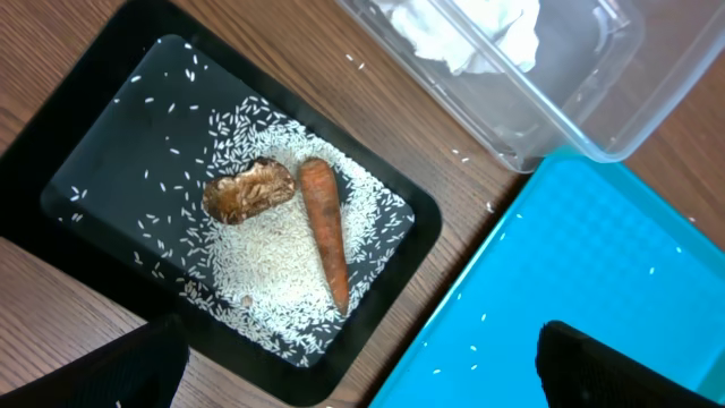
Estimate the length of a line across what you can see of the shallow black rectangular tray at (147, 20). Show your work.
True size ≈ 26.9 cm
Edge pixels: (52, 96), (379, 321)
Size in pixels = √((379 - 52)² + (321 - 96)²) = 397 px
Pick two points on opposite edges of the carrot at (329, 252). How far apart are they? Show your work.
True size ≈ 12.1 cm
Edge pixels: (313, 157), (339, 310)
Size in pixels = √((339 - 313)² + (310 - 157)²) = 155 px
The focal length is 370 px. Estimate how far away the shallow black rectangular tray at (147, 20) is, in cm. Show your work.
Distance from the camera = focal length × true size / size in pixels = 370 × 26.9 / 397 = 25.1 cm
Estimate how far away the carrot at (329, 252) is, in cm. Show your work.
Distance from the camera = focal length × true size / size in pixels = 370 × 12.1 / 155 = 28.9 cm
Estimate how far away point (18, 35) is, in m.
0.262
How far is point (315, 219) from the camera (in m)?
0.278
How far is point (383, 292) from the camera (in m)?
0.300
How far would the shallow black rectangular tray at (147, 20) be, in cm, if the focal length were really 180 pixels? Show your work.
Distance from the camera = focal length × true size / size in pixels = 180 × 26.9 / 397 = 12.2 cm
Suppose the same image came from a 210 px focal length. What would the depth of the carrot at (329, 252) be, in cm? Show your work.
Distance from the camera = focal length × true size / size in pixels = 210 × 12.1 / 155 = 16.4 cm
